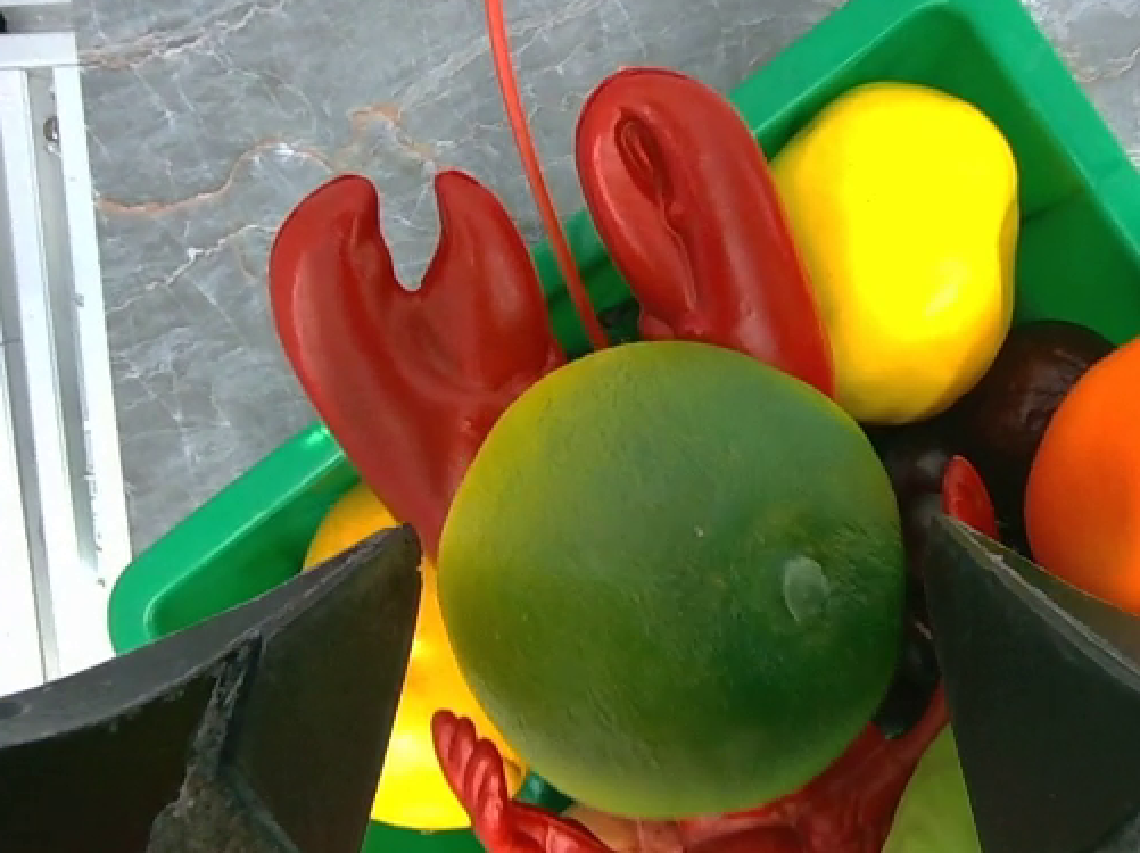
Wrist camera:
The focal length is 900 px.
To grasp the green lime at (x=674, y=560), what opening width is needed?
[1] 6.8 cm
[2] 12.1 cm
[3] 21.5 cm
[1]

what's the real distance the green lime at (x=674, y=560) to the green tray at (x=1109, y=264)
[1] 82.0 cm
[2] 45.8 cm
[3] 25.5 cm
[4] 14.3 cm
[4]

